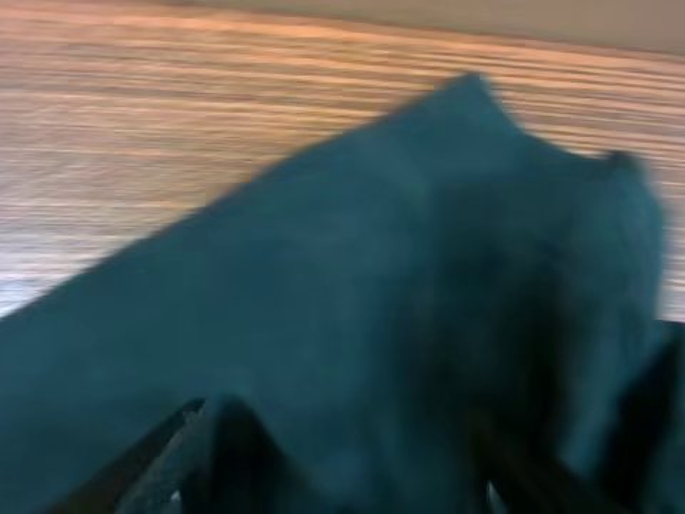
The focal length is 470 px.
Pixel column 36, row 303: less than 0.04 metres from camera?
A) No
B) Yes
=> A
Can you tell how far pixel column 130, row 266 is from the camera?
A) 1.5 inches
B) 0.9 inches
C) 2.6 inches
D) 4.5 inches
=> D
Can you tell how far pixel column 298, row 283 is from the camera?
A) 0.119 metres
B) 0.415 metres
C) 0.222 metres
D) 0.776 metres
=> A
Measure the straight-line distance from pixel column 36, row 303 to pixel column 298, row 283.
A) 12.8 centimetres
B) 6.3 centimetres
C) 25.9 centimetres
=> B
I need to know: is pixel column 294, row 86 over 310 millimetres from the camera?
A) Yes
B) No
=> B
